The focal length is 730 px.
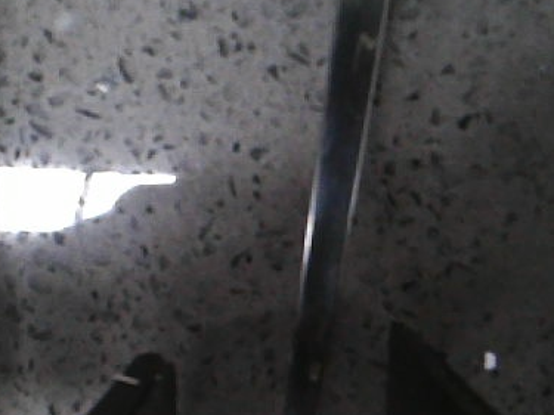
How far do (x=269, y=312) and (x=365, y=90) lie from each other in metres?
0.04

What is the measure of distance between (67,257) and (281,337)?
3.9cm

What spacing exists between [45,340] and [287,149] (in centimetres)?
5.3

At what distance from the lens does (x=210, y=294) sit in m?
0.12

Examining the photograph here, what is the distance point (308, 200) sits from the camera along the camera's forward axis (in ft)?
0.40

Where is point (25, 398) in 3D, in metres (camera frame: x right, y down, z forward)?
(-0.044, 0.033, 0.128)

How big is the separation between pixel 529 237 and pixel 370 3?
0.05 m

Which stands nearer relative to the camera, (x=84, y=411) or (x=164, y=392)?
(x=164, y=392)

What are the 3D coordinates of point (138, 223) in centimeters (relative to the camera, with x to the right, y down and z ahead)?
(-2.3, 0.3, 12.2)

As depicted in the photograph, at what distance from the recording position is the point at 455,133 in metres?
0.12

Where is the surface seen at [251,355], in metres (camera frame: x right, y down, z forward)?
(-0.004, 0.026, 0.128)

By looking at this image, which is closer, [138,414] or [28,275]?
[138,414]

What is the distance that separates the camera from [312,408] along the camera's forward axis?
13.1 centimetres

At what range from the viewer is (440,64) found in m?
0.12

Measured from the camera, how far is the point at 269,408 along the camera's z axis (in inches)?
5.13

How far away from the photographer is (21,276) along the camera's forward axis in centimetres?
12.3

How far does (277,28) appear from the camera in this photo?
11.5cm

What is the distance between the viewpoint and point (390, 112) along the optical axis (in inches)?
4.67
